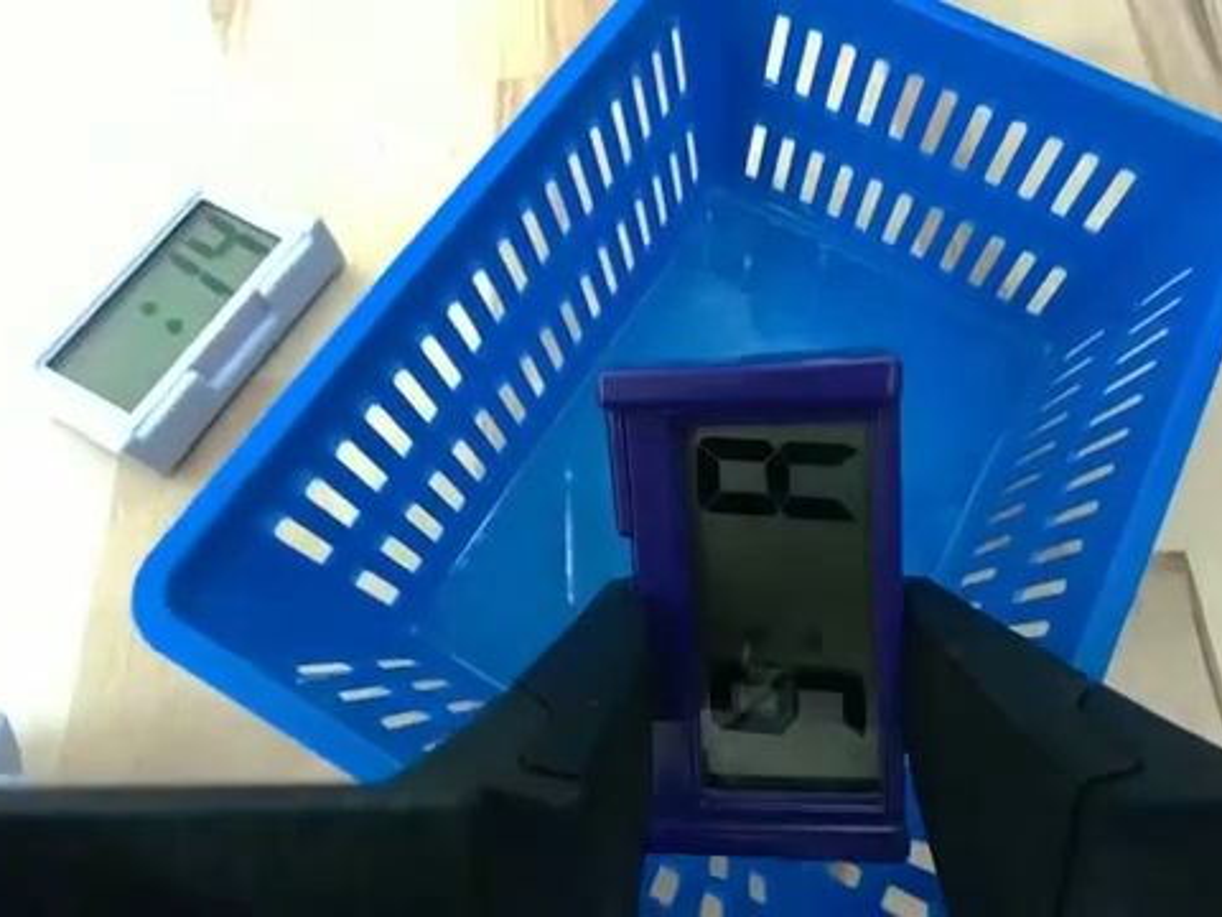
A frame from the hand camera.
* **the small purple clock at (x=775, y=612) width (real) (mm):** 28
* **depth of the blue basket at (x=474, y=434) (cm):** 15
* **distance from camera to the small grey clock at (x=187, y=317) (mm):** 168
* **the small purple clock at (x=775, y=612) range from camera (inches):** 4
